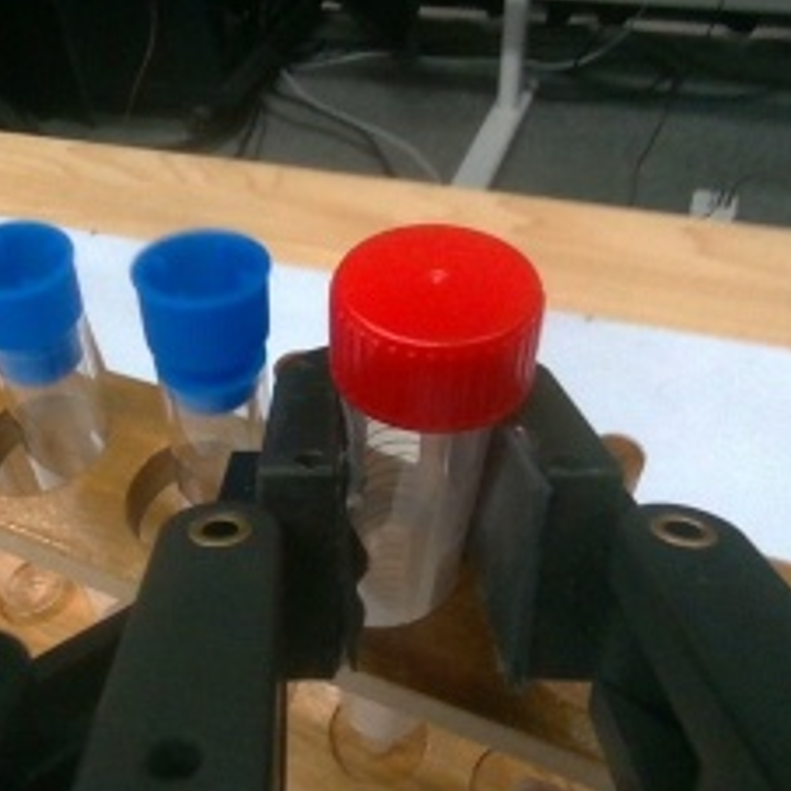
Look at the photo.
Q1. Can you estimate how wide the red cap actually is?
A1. 2 cm

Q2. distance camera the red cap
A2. 7 cm

